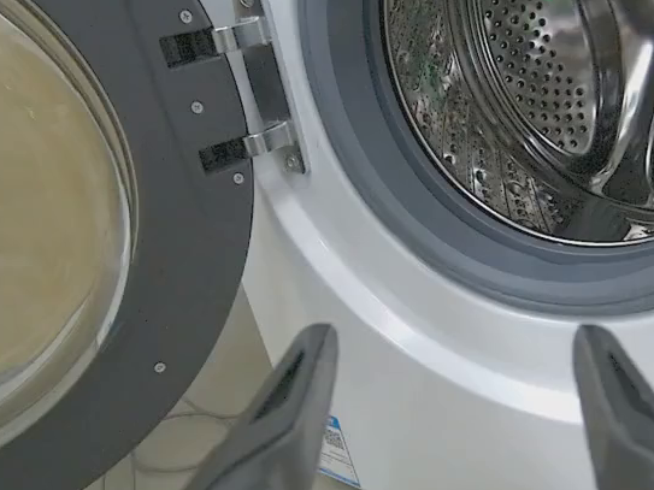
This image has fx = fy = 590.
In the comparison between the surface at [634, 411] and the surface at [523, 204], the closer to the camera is the surface at [634, 411].
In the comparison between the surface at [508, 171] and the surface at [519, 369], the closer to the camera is the surface at [519, 369].
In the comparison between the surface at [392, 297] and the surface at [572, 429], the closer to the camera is the surface at [572, 429].
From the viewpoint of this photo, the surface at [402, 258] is 18.5 inches away.
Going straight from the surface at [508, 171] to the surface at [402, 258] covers 13.0 inches.
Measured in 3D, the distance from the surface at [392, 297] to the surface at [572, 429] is 7.1 inches.
